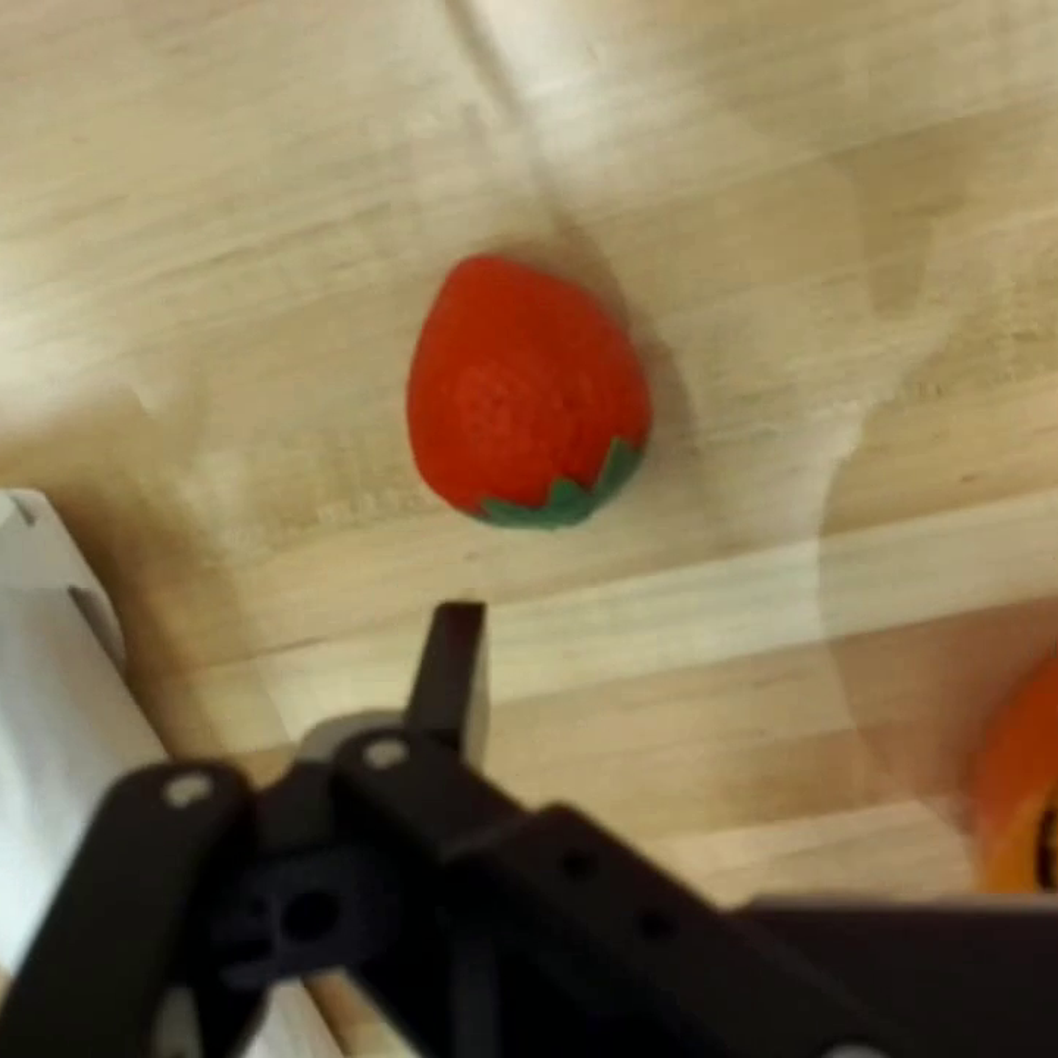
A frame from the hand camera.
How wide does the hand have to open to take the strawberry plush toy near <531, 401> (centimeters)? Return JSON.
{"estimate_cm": 4.3}
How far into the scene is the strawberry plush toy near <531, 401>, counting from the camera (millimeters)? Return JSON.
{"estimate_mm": 177}
